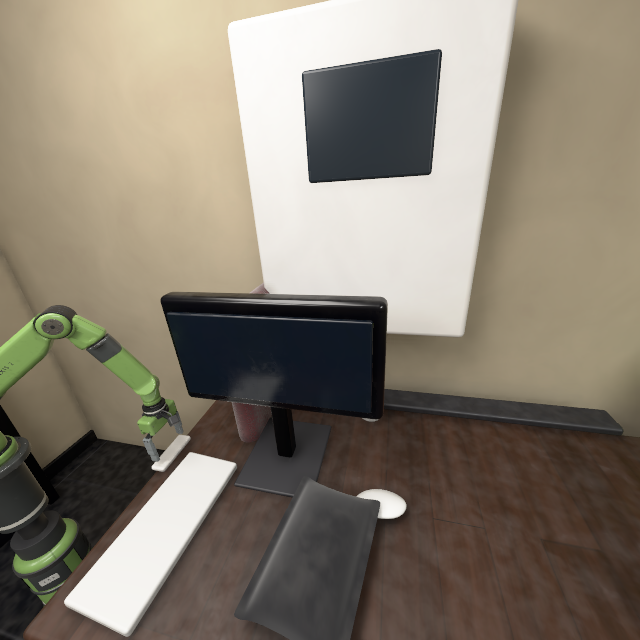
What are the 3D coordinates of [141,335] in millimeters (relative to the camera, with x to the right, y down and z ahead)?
(-952, 83, 1552)

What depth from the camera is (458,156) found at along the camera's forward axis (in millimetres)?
763

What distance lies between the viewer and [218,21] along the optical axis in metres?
0.910

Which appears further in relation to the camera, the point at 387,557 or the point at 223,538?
the point at 223,538

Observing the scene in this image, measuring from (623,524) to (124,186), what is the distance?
76.65 inches

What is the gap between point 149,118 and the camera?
107.9 centimetres

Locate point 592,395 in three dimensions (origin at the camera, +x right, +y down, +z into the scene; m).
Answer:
(1.053, 0.292, 1.124)

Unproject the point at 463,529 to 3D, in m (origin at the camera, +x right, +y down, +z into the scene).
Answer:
(0.354, 0.516, 0.717)

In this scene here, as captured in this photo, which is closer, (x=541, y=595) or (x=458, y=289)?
(x=541, y=595)

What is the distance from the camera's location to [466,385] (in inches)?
48.45

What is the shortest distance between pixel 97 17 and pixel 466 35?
1191 millimetres

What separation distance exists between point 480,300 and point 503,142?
0.504 metres

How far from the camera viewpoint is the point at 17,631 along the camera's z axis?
3.802ft

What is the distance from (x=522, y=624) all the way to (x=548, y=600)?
0.081 m

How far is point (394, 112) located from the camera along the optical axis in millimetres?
752

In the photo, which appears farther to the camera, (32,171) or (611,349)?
(32,171)

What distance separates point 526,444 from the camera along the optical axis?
36.72 inches

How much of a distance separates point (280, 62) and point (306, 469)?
3.744 feet

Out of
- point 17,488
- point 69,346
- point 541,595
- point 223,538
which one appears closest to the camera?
point 541,595

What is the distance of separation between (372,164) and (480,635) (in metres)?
1.074

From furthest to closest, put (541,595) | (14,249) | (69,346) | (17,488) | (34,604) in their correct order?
(69,346)
(14,249)
(34,604)
(17,488)
(541,595)

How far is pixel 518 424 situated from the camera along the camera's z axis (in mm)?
1010

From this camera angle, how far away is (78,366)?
178.6 centimetres
